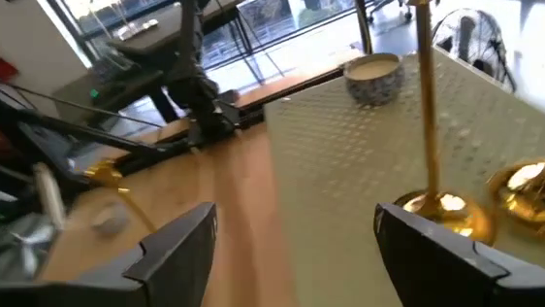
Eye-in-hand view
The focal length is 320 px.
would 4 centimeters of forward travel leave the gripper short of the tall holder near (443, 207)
Yep
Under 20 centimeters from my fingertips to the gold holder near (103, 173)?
Nope
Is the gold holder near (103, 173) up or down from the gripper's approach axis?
Down
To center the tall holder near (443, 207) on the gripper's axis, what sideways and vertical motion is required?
0.097 meters to the right, 0.041 meters down
